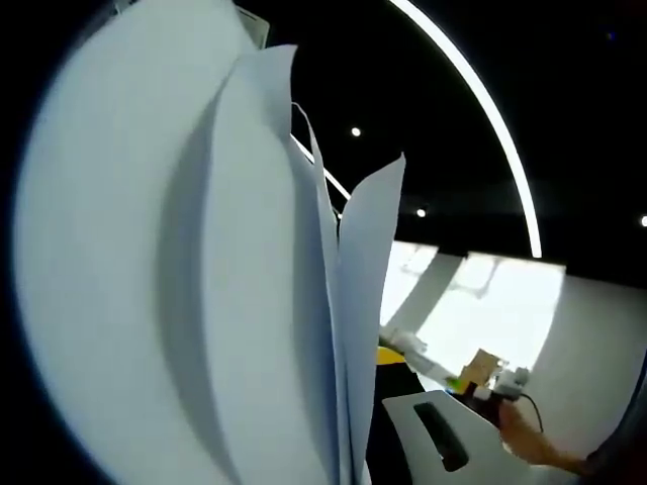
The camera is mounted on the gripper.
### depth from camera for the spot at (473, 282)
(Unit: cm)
269.8 centimeters.

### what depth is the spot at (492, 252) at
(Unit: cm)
273.3 centimeters.

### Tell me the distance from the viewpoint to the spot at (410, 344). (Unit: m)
2.286 meters.

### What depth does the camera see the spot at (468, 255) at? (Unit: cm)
311.3 centimeters.

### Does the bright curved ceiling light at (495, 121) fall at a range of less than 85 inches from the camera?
Yes.

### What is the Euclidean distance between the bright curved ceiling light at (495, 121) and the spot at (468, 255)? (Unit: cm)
243.2 centimeters.

